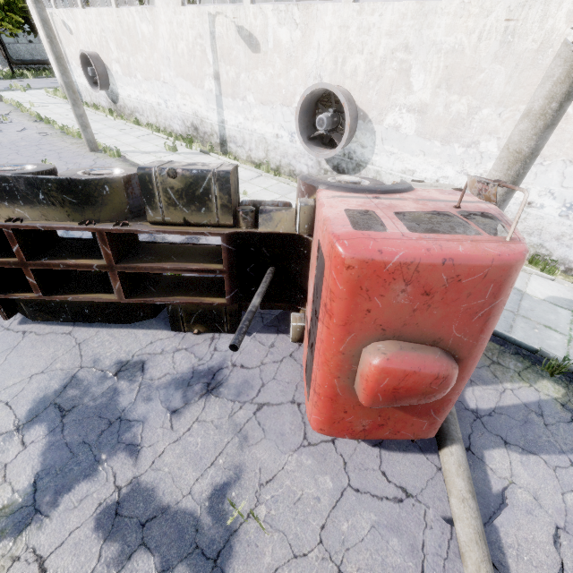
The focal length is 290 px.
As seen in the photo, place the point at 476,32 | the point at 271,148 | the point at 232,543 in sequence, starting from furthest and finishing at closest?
1. the point at 271,148
2. the point at 476,32
3. the point at 232,543

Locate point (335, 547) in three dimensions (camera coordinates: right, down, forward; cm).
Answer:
(59, 313, 344)

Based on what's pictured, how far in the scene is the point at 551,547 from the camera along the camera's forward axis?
3480mm

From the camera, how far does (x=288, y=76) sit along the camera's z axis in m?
10.3

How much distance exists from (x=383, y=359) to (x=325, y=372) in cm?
77

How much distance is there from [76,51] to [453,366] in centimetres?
2827

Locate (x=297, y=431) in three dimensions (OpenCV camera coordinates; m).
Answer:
(0.17, 2.24, 4.44)

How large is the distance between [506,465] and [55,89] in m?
37.6

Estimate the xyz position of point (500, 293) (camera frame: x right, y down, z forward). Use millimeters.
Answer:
(1980, 62, 2656)

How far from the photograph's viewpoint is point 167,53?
13.7 metres

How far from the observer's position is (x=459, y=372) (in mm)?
3184

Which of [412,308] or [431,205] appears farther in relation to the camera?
[431,205]

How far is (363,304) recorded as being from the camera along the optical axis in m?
2.71

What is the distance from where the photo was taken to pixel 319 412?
11.9ft

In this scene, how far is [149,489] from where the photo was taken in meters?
3.80

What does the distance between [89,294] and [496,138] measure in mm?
10085

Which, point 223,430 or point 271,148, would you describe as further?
point 271,148

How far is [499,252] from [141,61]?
1982cm

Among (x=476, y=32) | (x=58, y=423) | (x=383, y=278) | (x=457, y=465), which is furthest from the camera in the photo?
(x=476, y=32)

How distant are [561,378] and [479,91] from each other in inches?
269

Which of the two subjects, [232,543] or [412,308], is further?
[232,543]

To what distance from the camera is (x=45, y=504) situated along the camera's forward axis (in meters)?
3.64

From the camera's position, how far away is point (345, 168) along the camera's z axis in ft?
34.7
